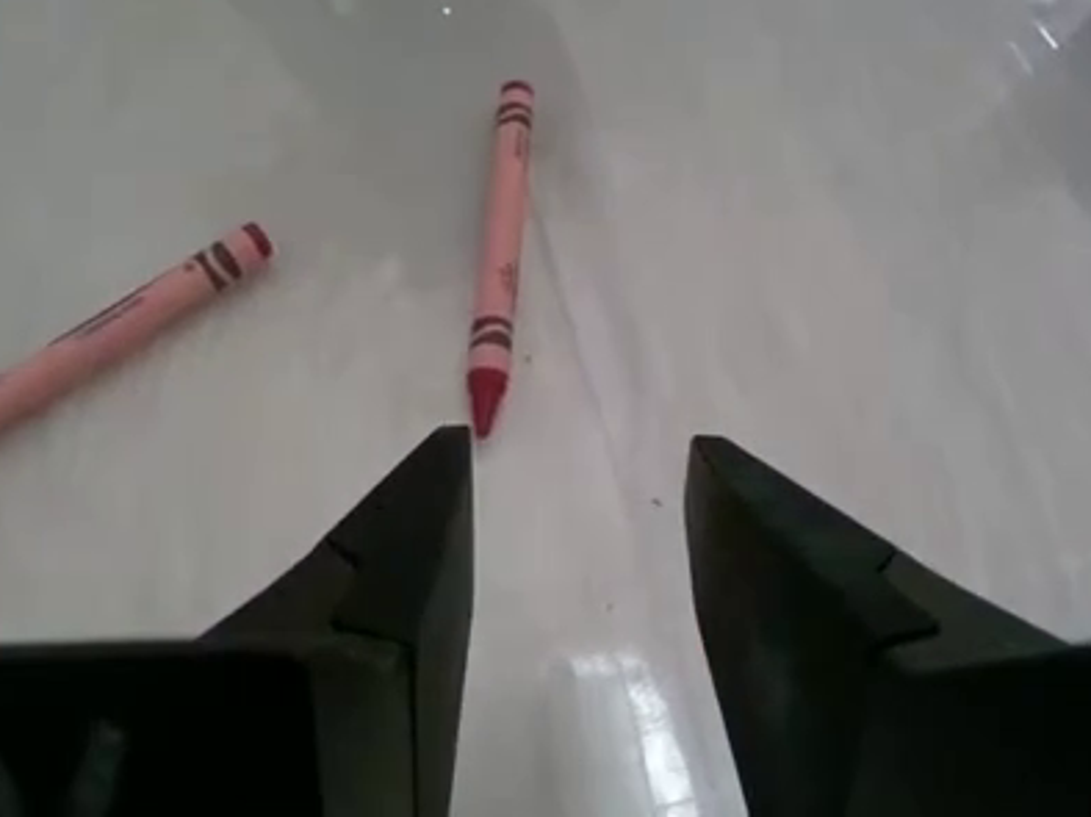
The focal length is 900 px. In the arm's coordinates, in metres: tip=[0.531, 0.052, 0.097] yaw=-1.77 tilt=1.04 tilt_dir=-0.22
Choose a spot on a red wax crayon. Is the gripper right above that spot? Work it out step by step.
Red wax crayon: pixel (502, 258)
Where the gripper would land: (547, 651)
Error right in the image ≈ -0.008 m
Error up in the image ≈ 0.078 m
Image right, in the arm's axes = (cos(yaw), sin(yaw)) = (cos(-1.77), sin(-1.77)) = (-0.198, -0.980)
Image up, in the arm's axes = (-sin(yaw), cos(yaw)) = (0.980, -0.198)
Move = error right * image right + error up * image up = -0.008 * (-0.198, -0.980) + 0.078 * (0.980, -0.198) = (0.078, -0.008) m
Goal = tip + move = (0.531, 0.052) + (0.078, -0.008) = (0.609, 0.044) m
Length of the move = sqrt(0.078^2 + (-0.008)^2) = 0.078 m
Lined up (within 0.02 m)? 0.078 >= 0.02, so no
